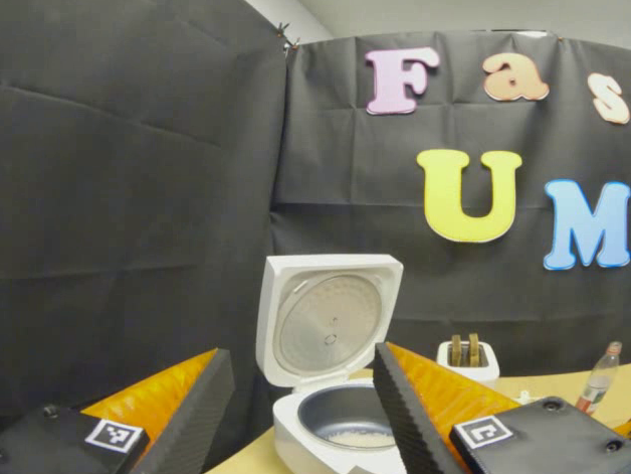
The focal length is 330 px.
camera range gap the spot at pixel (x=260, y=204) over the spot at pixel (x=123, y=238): 0.524 meters.
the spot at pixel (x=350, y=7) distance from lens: 2.491 meters.
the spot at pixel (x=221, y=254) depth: 1.001 meters.
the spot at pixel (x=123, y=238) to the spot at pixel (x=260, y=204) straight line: 0.600 meters.
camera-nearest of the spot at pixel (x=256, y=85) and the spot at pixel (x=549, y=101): The spot at pixel (x=549, y=101).
